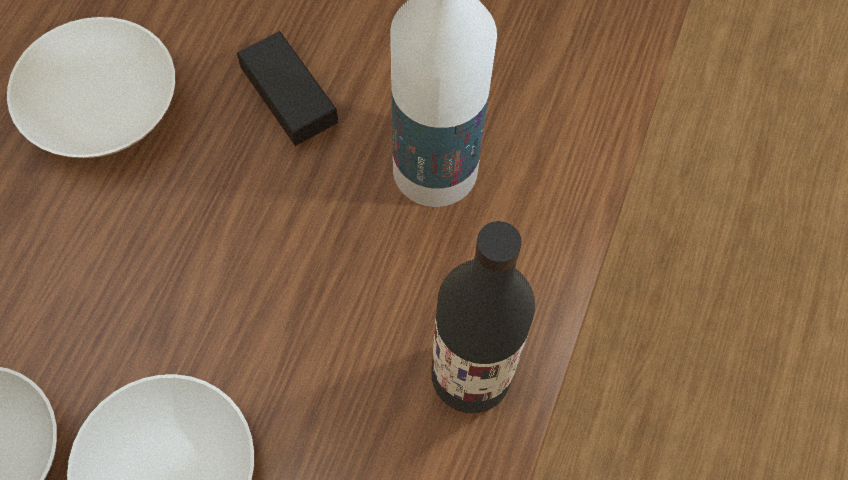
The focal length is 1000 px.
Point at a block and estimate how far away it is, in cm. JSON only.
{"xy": [287, 88], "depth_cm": 103.9}
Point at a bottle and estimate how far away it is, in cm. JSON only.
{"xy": [482, 323], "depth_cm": 74.2}
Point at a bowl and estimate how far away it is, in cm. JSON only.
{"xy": [91, 87], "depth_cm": 106.5}
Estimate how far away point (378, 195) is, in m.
1.022
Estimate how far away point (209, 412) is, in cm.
90.5
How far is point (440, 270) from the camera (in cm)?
98.9
